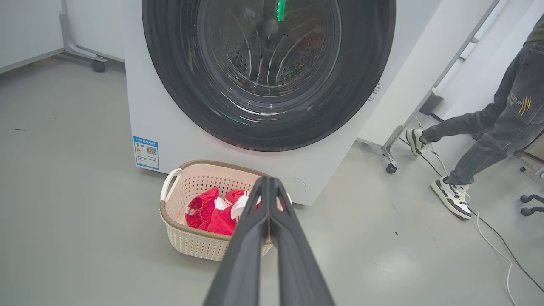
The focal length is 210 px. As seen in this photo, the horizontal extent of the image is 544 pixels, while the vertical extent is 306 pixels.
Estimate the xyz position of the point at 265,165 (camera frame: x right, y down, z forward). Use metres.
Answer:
(-0.017, 0.042, 0.608)

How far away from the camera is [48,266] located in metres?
0.39

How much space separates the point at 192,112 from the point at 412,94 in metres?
1.09

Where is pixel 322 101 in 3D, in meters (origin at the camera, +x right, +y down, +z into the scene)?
(0.113, -0.109, 0.464)

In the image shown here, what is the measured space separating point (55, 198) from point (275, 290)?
0.58 meters

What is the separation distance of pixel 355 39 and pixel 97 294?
0.69 meters

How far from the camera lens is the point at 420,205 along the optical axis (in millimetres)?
1010

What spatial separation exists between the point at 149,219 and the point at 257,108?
1.291ft

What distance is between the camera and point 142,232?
19.66 inches

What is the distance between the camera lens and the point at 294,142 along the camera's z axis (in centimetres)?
50.4

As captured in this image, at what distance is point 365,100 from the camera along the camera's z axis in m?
0.44

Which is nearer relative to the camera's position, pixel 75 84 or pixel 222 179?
pixel 222 179

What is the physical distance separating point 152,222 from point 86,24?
3.705 feet

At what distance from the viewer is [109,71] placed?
109.4 cm

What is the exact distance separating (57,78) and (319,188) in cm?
124.1

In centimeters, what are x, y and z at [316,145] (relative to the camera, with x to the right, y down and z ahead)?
(11.9, -1.3, 56.4)

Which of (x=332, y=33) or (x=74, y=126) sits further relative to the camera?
(x=74, y=126)

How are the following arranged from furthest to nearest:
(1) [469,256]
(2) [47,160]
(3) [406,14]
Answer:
(1) [469,256]
(2) [47,160]
(3) [406,14]

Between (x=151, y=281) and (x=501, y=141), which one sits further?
(x=501, y=141)

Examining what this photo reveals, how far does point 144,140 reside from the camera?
0.57 meters

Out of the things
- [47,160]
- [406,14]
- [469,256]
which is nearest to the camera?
[406,14]

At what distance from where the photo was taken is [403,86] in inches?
40.94

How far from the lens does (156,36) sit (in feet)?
1.27
